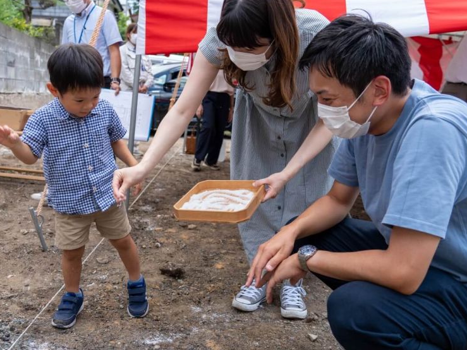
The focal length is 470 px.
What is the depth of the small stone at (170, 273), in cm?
265.0
